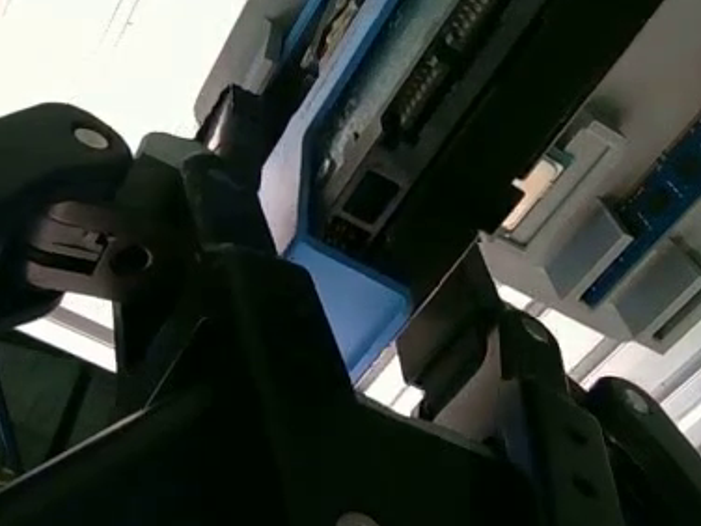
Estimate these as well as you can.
Q1. Pixel <319, 506> or pixel <480, 55>, which one's closer? Reply in plain English.
A1. I'd say pixel <319, 506>.

Q2. Please compute the straight-line distance between pixel <498, 19> and pixel <480, 55>. [millimetres] Reply in plain English.
A2. Close to 5 millimetres.

Q3. At what distance from the camera does pixel <498, 19> appear? [millimetres] Reply in plain English.
A3. It's roughly 98 millimetres from the lens.

